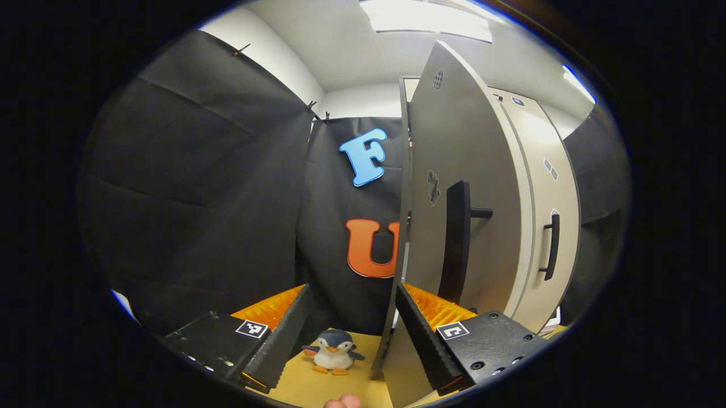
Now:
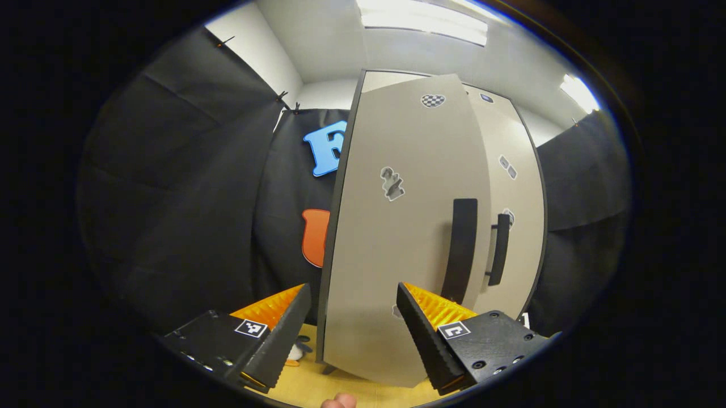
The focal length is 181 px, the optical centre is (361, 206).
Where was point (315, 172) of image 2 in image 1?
[355, 182]
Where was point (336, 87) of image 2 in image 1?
[361, 95]
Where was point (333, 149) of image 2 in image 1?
[372, 158]
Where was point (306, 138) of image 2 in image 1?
[342, 148]
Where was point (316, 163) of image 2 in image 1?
[356, 173]
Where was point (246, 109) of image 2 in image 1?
[278, 121]
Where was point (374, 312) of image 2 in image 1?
hidden
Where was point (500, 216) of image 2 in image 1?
[554, 217]
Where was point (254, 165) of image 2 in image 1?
[293, 177]
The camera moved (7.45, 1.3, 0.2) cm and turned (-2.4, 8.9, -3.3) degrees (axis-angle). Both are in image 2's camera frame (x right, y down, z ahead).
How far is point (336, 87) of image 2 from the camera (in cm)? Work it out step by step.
Same point in image 1: (361, 95)
Lens distortion: too large to triangulate
Estimated depth ~ 145.8 cm
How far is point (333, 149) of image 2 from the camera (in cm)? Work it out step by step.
Same point in image 1: (372, 158)
Lens distortion: too large to triangulate
Estimated depth ~ 87.7 cm
